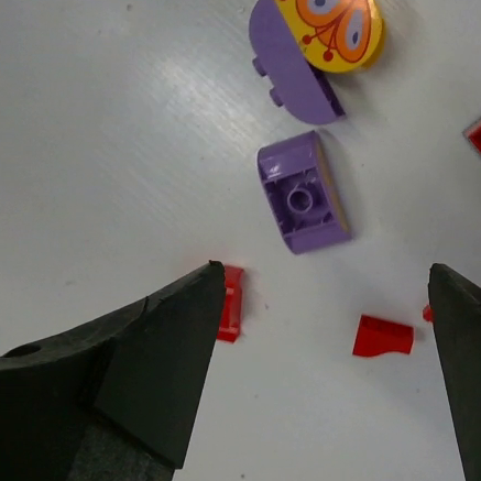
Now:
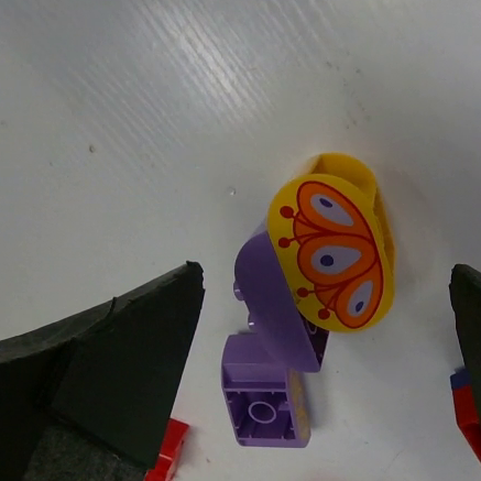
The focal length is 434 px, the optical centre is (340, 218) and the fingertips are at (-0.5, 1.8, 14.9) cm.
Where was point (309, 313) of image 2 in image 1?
[316, 58]
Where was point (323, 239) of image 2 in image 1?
out of view
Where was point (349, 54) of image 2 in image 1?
out of view
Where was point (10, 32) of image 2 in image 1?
out of view
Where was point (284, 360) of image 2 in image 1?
[305, 119]
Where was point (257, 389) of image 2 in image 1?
[289, 173]
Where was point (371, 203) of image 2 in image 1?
out of view
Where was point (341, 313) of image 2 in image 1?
[342, 49]
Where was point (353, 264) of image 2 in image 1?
out of view
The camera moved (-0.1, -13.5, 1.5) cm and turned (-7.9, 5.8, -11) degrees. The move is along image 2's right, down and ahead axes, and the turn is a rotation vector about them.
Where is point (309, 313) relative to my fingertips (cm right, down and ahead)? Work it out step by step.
Same point in image 1: (316, 58)
Lens distortion: small
With the camera's turn undone = (316, 58) rotated by (7.9, -5.8, 11) degrees = (308, -21)
Shift in y = -21 − 313 = -334 px
Pixels from centre = -21 − 218 = -239 px
Depth = (focal length × move down − pixels from centre × move ahead) / shift = (434 × (-13.5) − (-239) × 1.5) / (-334) = (-5859 − (-358.5)) / (-334) = -5500.5 / (-334) = 16.5 cm
Right of the camera = (x − centre x) × depth / focal length = (309 − 340) × 16.5 / 434 = -1.2 cm
Down from the camera = (y − centre y) × depth / focal length = (313 − 218) × 16.5 / 434 = 3.6 cm
Offset = (right, down, depth) − fingertips = (-1.2, 3.6, 16.5) − (-0.5, 1.8, 14.9) = (-0.7, 1.8, 1.6) cm
Between the fingers? no
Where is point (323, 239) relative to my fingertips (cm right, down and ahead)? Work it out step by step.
Same point in image 1: out of view, so can't triangulate
Depth by eye ≈ 15.1 cm
Right of the camera = (x − centre x) × depth / focal length = (323 − 340) × 15.1 / 434 = -0.6 cm
Down from the camera = (y − centre y) × depth / focal length = (239 − 218) × 15.1 / 434 = 0.7 cm
Offset = (right, down, depth) − fingertips = (-0.6, 0.7, 15.1) − (-0.5, 1.8, 14.9) = (-0.1, -1.1, 0.2) cm
Between the fingers? maybe
